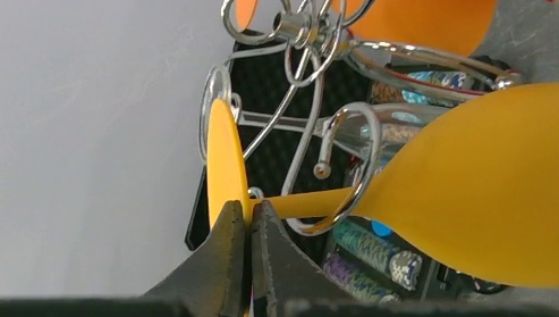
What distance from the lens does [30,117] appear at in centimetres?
66.3

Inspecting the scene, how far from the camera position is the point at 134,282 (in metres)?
0.733

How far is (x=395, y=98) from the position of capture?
2.086ft

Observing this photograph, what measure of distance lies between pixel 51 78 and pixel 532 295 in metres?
0.639

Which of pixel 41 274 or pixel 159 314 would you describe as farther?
pixel 41 274

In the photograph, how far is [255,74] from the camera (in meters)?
0.707

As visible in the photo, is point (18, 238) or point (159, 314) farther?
point (18, 238)

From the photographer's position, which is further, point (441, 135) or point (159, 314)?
point (441, 135)

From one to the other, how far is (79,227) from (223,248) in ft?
2.156

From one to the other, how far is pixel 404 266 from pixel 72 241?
458 millimetres

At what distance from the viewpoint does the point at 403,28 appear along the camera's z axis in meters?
0.341

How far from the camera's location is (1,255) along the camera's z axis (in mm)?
656

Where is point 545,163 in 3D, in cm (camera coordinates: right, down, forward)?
(8.6, 0.1, 16.2)

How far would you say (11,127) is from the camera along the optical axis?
2.147 feet

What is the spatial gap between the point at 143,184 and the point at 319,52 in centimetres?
53.3

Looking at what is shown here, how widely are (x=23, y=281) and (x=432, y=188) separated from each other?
0.667 m

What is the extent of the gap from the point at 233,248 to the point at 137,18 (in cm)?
67.7

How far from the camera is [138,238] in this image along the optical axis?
0.724m

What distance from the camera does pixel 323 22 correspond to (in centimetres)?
25.0

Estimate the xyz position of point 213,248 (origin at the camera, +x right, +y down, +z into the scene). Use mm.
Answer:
(-14, 19, 103)

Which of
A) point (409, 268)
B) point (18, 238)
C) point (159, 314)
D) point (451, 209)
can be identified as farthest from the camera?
point (18, 238)

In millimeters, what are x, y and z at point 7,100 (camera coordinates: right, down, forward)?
(-373, -79, 651)

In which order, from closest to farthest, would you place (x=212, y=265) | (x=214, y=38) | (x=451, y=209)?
(x=212, y=265)
(x=451, y=209)
(x=214, y=38)
